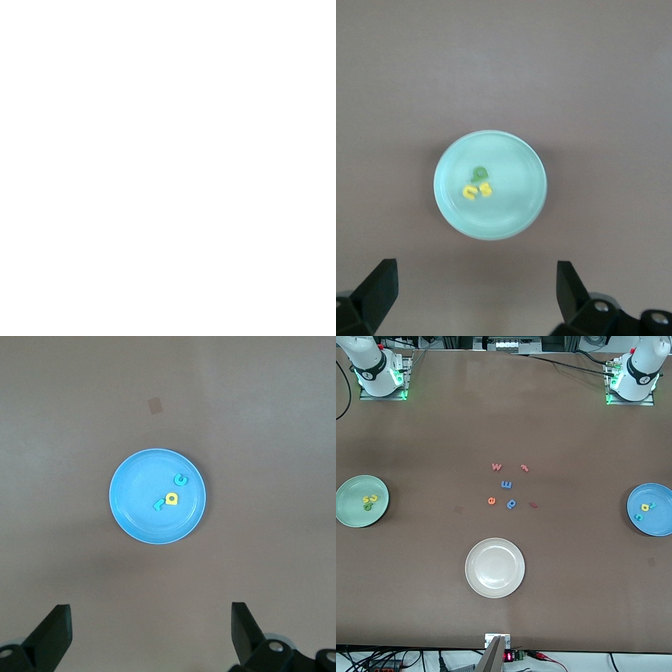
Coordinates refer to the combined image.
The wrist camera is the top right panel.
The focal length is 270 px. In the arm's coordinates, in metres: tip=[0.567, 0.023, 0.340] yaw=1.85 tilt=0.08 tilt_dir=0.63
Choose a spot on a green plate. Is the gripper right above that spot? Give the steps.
Green plate: pixel (510, 204)
Going straight down, the gripper lands at: (485, 166)
Error right in the image ≈ 0.047 m
Error up in the image ≈ -0.075 m
Image right, in the arm's axes = (cos(yaw), sin(yaw)) = (cos(1.85), sin(1.85)) = (-0.276, 0.961)
Image up, in the arm's axes = (-sin(yaw), cos(yaw)) = (-0.961, -0.276)
Move = error right × image right + error up × image up = 0.047 × (-0.276, 0.961) + (-0.075) × (-0.961, -0.276) = (0.059, 0.066) m
Target = tip + move = (0.567, 0.023) + (0.059, 0.066) = (0.626, 0.089) m
Length of the move = √(0.059² + 0.066²) = 0.089 m
Lined up (within 0.02 m)? 0.089 ≥ 0.02, so no
